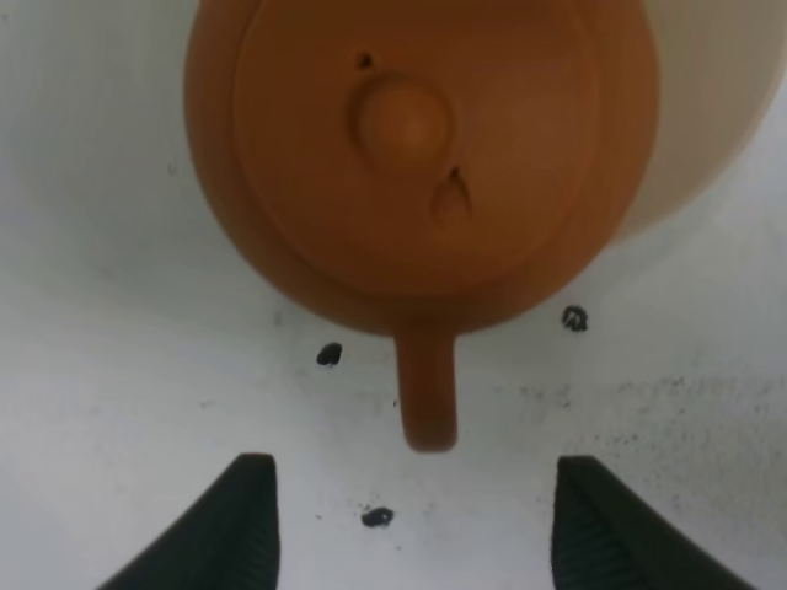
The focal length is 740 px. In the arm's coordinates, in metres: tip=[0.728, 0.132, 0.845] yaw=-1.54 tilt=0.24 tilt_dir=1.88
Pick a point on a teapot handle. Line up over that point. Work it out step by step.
Teapot handle: pixel (427, 393)
Spot straight below the gripper: (442, 408)
Error right in the picture ≈ -0.003 m
Error up in the picture ≈ 0.002 m
Picture right, in the arm's axes = (cos(yaw), sin(yaw)) = (cos(-1.54), sin(-1.54)) = (0.031, -1.000)
Picture up, in the arm's axes = (-sin(yaw), cos(yaw)) = (1.000, 0.031)
Move = error right * picture right + error up * picture up = -0.003 * (0.031, -1.000) + 0.002 * (1.000, 0.031) = (0.002, 0.003) m
Target = tip + move = (0.728, 0.132) + (0.002, 0.003) = (0.730, 0.135) m
Distance to move = sqrt(0.002^2 + 0.003^2) = 0.004 m
Lined up already (within 0.02 m)? 0.004 < 0.02, so yes
